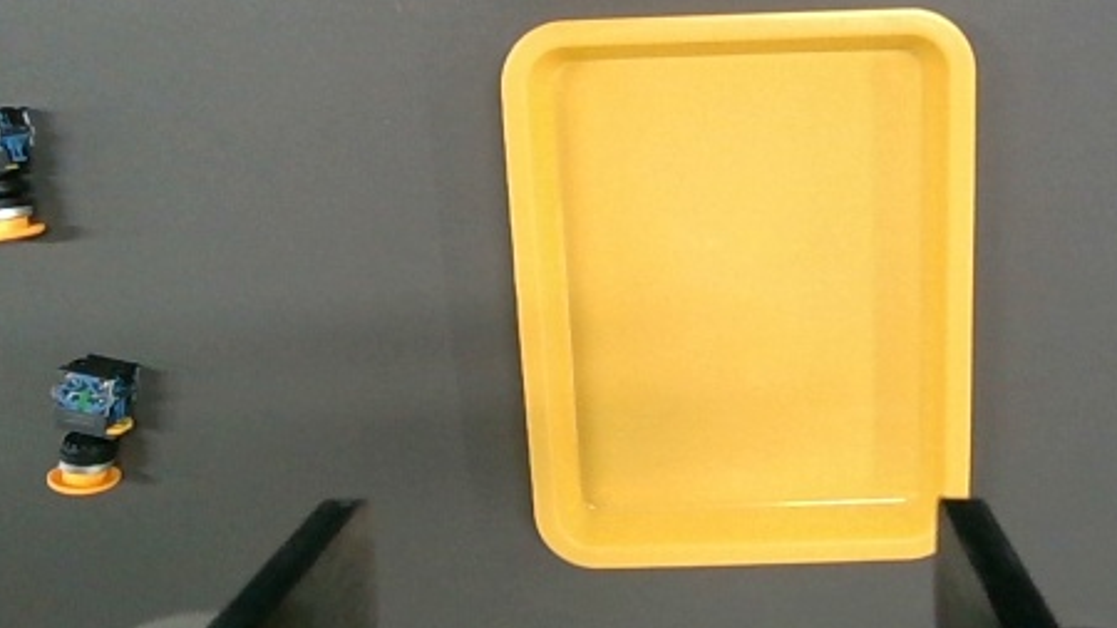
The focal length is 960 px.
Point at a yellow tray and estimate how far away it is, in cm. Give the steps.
Position in the image: (745, 189)
Edges: (736, 15), (754, 560)
Size in pixels = √((754 - 736)² + (560 - 15)²) = 545 px
Real size ≈ 33.2 cm
Depth = focal length · real size / size in pixels = 960 · 33.2 / 545 = 58.5 cm
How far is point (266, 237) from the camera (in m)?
0.59
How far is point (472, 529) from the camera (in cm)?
62.0
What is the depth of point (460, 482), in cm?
61.5
